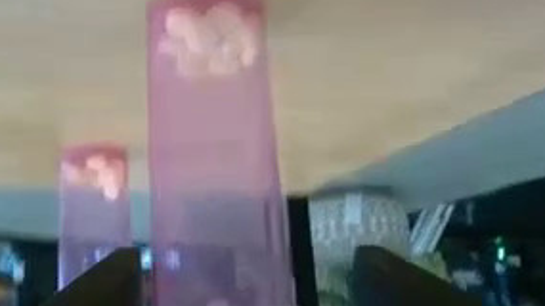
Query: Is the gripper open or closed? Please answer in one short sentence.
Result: The gripper is open.
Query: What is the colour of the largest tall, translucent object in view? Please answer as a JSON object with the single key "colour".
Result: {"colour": "pink"}
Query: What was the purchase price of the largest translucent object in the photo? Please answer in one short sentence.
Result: The price of the object cannot be determined from the photo.
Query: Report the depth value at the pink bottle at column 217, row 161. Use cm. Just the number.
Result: 10.8
